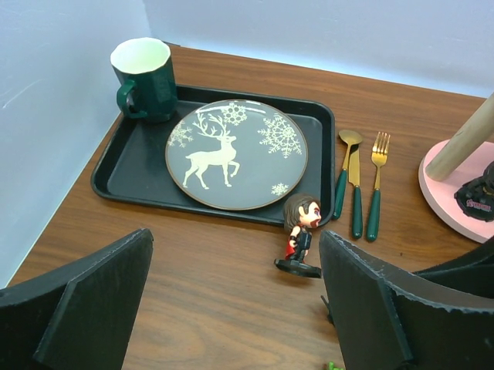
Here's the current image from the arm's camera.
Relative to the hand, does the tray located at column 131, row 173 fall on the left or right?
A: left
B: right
A
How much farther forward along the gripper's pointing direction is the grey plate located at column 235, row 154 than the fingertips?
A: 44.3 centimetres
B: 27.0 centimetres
B
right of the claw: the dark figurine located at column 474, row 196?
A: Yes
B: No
A
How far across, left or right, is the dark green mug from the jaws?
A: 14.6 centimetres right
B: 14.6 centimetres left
B
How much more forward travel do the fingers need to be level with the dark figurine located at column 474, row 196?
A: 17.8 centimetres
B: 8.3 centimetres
A
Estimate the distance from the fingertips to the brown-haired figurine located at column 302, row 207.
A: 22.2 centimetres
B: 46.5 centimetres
A
